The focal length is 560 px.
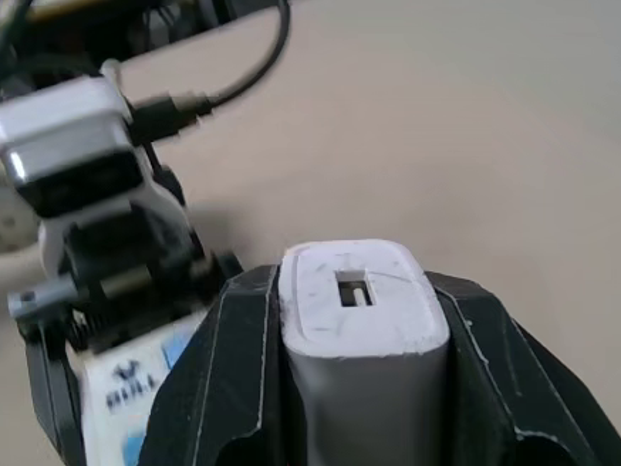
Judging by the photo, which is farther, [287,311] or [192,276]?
[192,276]

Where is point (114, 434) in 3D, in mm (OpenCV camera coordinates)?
(-64, 65, 180)

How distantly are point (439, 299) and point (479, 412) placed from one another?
0.019 metres

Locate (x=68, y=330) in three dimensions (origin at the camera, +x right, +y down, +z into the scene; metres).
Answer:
(-0.094, 0.038, 0.216)

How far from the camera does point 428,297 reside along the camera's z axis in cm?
7.7

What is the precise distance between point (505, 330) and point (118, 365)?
167mm

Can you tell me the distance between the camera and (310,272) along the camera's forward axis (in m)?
0.084

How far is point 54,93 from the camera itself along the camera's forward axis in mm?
191

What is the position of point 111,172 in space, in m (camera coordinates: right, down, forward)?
(-0.070, -0.021, 0.196)

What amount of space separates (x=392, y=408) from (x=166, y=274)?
6.49 inches

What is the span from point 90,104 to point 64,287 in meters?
0.071

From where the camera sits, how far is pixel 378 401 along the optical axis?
68 mm

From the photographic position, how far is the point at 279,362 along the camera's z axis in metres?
0.068

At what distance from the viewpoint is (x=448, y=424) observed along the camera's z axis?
7.2 centimetres

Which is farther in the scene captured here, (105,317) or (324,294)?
(105,317)

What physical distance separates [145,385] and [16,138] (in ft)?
0.307

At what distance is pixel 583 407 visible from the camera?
0.203ft

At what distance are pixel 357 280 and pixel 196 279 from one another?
156 millimetres

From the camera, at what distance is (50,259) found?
0.750ft

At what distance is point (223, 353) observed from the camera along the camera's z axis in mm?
68

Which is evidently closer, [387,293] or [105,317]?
[387,293]
